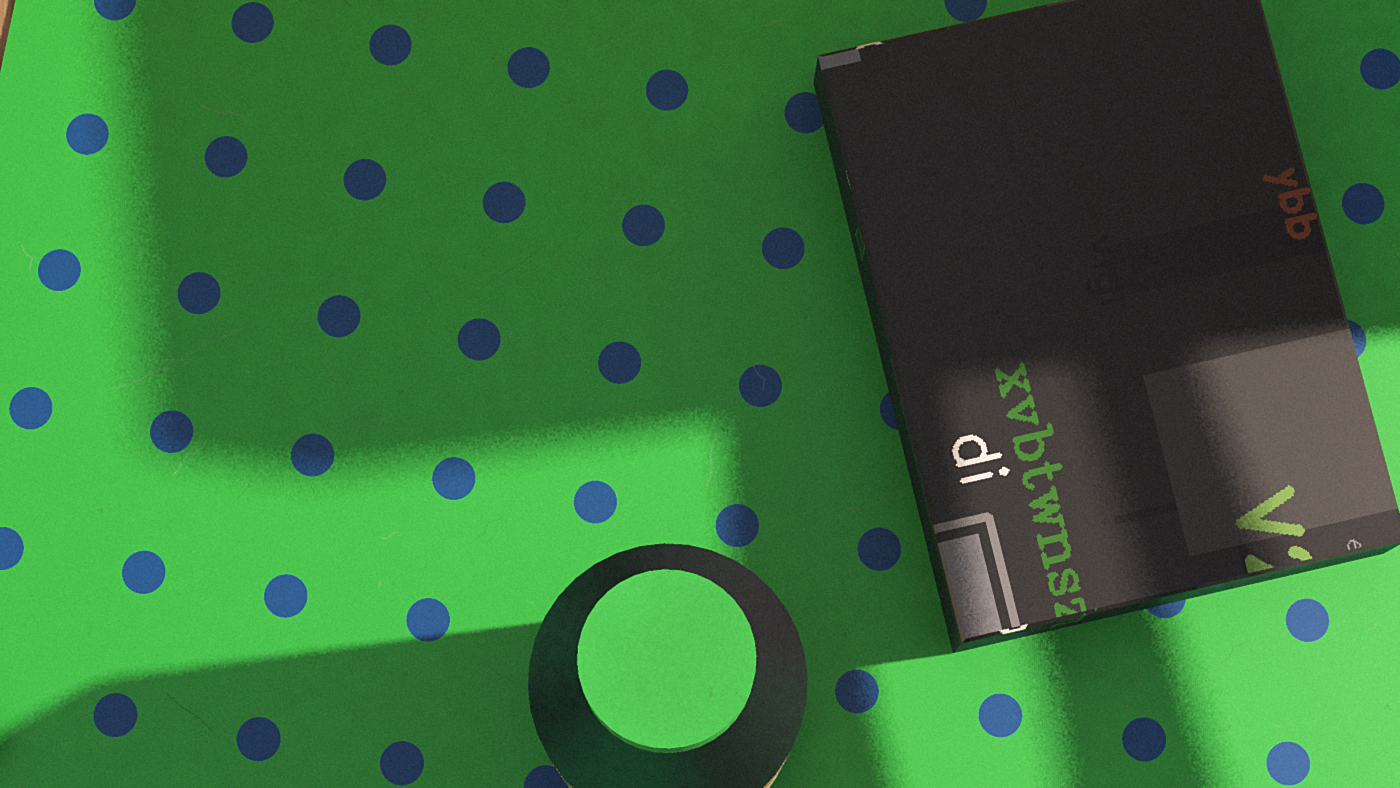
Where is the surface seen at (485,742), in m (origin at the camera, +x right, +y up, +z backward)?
(-0.046, -0.075, -0.686)

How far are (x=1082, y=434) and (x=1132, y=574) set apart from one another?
31 mm

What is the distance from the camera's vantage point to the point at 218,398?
699 millimetres

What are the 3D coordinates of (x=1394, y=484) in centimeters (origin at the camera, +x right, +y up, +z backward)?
(15.3, -2.0, -69.7)

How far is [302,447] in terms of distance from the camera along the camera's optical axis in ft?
2.29

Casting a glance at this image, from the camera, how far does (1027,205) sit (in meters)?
0.68

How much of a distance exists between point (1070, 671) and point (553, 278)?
0.468 ft

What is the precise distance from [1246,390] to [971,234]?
0.221 ft

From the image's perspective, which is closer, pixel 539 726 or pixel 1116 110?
pixel 539 726

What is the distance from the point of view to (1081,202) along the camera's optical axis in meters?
0.68

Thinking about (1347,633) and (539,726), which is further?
(1347,633)

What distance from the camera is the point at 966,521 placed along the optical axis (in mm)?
671

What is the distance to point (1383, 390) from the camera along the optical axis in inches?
27.60

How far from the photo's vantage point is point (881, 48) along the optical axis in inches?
27.10

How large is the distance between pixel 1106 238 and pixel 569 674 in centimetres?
18.5

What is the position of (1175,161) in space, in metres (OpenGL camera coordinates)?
(0.103, 0.050, -0.684)

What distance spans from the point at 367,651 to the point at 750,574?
138 millimetres

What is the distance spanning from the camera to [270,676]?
0.69 m

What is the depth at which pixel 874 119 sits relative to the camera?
0.69 meters

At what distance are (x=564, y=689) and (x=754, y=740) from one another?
3.5 centimetres
